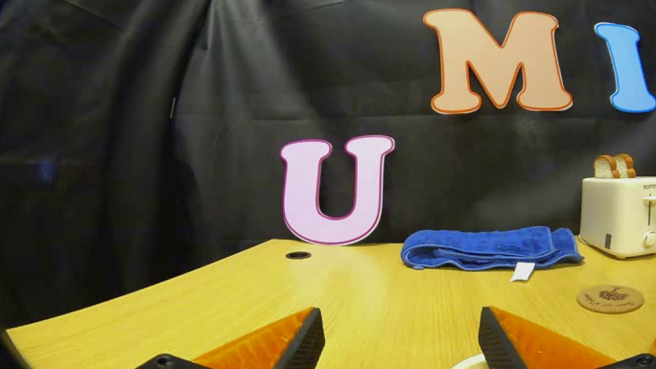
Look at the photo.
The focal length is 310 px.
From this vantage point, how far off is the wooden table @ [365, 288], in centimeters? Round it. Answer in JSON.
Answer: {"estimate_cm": 46}
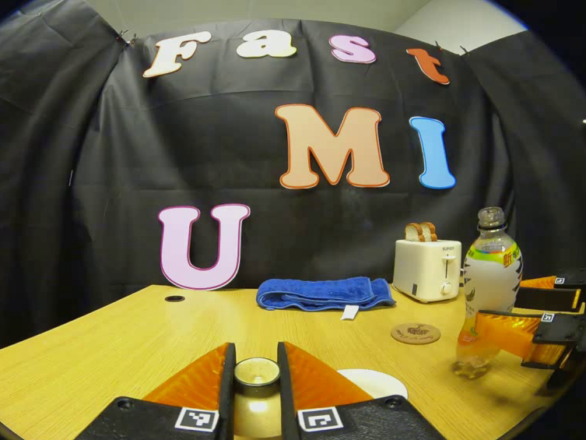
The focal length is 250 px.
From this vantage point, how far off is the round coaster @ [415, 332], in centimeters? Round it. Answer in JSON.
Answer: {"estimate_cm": 39}
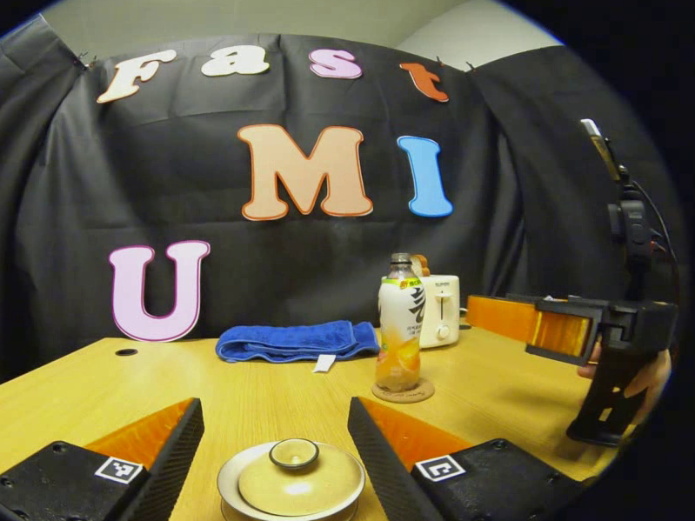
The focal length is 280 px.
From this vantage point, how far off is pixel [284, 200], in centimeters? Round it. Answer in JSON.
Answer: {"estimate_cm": 84}
